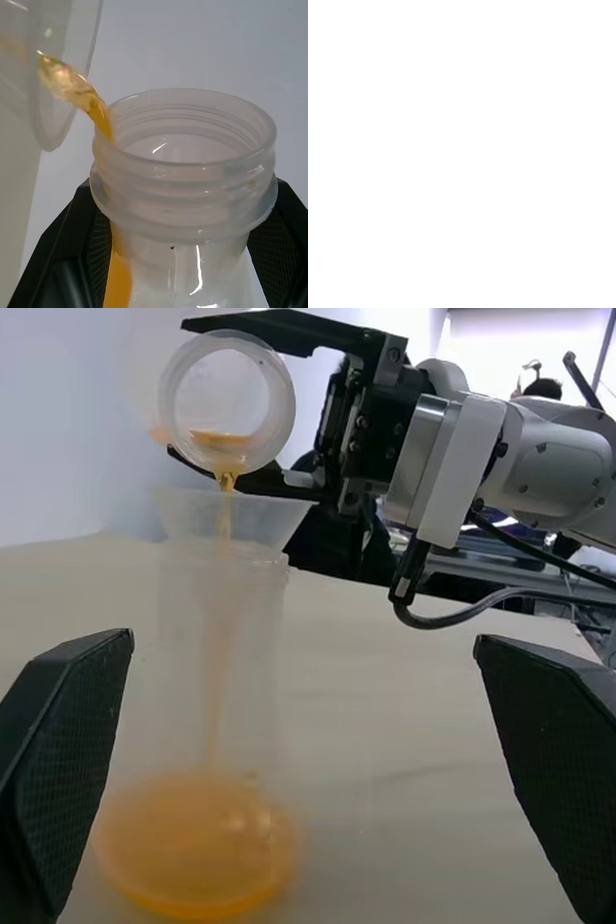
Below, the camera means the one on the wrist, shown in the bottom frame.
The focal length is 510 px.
Determine whether pixel (x=25, y=881) is located at a distance greater than 0.1 m from the camera. Answer yes or no.
no
What's the distance to pixel (x=549, y=415) from the camera position, in m? Just the number.
0.245
Depth reading at pixel (x=212, y=336), in m? Just the number.
0.193
Can you tell how far pixel (x=533, y=467) is from the camera, in m? Just the number.
0.232
distance camera pixel (x=525, y=795)
Use m. Just the number.
0.084
